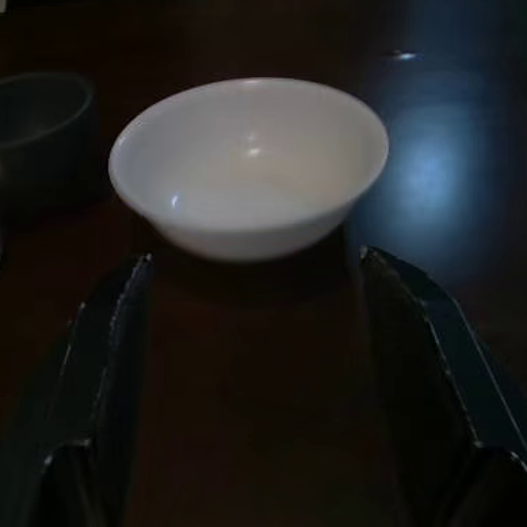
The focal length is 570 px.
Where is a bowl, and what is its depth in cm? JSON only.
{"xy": [241, 168], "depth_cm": 36.5}
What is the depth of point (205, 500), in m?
0.218
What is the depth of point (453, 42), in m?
0.541
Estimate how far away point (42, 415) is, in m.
0.067
